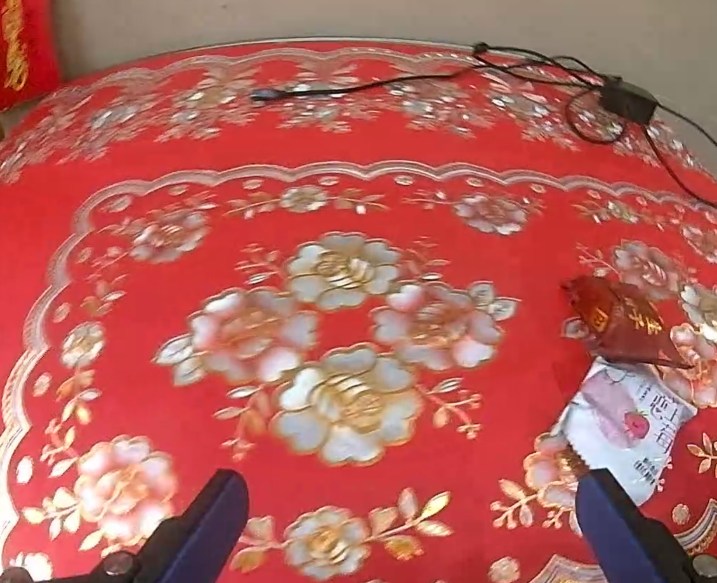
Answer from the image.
- measured depth of the white snack packet at (628, 428): 15 centimeters
- straight-line distance pixel (630, 574) to pixel (511, 364): 13 centimeters
- true distance the dark red snack packet at (621, 326) to the red flowered counter at (347, 136): 24 centimeters
